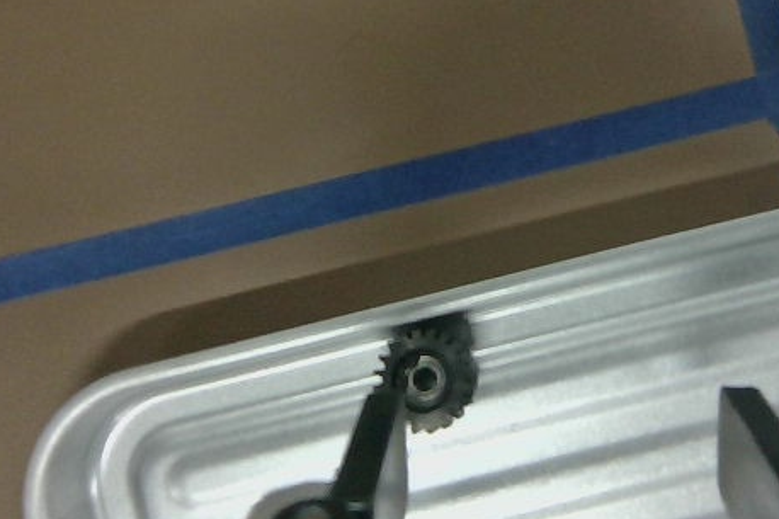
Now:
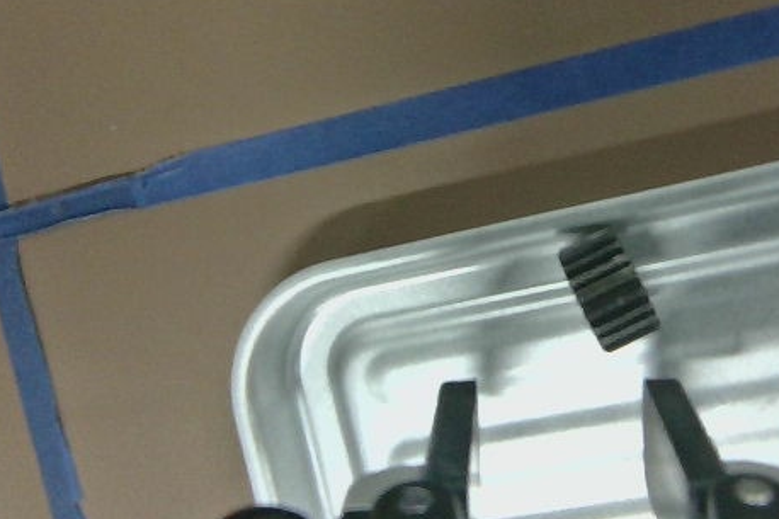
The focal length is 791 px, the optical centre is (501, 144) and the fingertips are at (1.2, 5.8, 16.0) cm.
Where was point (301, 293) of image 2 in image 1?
[103, 400]
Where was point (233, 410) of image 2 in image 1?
out of view
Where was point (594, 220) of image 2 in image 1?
[407, 317]
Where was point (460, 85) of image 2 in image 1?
[265, 197]
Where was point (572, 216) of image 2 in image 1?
[384, 315]
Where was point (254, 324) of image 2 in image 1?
[51, 433]
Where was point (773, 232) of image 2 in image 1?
[581, 318]
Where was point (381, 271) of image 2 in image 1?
[188, 375]
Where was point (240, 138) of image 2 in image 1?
[46, 247]
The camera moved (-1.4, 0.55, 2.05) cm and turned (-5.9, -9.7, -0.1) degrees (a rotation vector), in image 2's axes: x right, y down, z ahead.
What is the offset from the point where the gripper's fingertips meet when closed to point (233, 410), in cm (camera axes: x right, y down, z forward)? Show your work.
Same point in image 1: out of view, so can't triangulate
Depth ≈ 16.7 cm
Right of the camera = (x - centre x) × depth / focal length = (233 - 501) × 16.7 / 791 = -5.7 cm
Down from the camera = (y - centre y) × depth / focal length = (410 - 144) × 16.7 / 791 = 5.6 cm
Offset = (right, down, depth) - fingertips = (-5.7, 5.6, 16.7) - (1.2, 5.8, 16.0) = (-6.9, -0.2, 0.7) cm
Is that point where the fingertips would close? no
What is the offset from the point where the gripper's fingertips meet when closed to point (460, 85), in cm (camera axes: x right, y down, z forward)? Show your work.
Same point in image 1: (265, 197)
Lens distortion: small
Corrected for the turn = (265, 197) rotated by (5.9, 9.7, 0.1) degrees = (405, 115)
Parallax in x = 405 - 460 = -55 px
Pixels from centre = 405 - 501 = -96 px
Depth = (focal length × move right - pixels from centre × move ahead) / parallax = (791 × (-1.4) - (-96) × 2.05) / (-55) = (-1107.4 - (-196.8)) / (-55) = -910.6 / (-55) = 16.6 cm
Right of the camera = (x - centre x) × depth / focal length = (460 - 501) × 16.6 / 791 = -0.9 cm
Down from the camera = (y - centre y) × depth / focal length = (85 - 144) × 16.6 / 791 = -1.2 cm
Offset = (right, down, depth) - fingertips = (-0.9, -1.2, 16.6) - (1.2, 5.8, 16.0) = (-2.1, -7.0, 0.6) cm
Is that point where the fingertips would close? no
